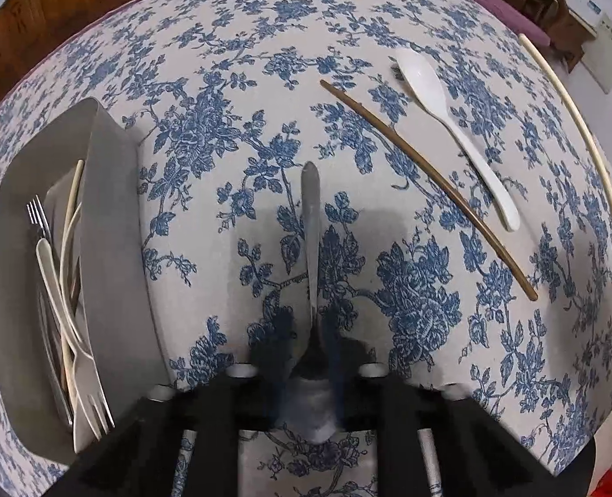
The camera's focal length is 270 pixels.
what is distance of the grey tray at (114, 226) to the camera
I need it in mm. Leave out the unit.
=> 114
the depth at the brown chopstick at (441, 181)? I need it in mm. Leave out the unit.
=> 146
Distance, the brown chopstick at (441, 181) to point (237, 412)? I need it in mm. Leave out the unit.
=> 157
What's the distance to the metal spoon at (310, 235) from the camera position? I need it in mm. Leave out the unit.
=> 139
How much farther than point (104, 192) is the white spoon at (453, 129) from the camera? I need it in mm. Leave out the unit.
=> 49
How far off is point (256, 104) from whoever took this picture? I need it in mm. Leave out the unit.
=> 166
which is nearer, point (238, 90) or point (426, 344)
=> point (426, 344)
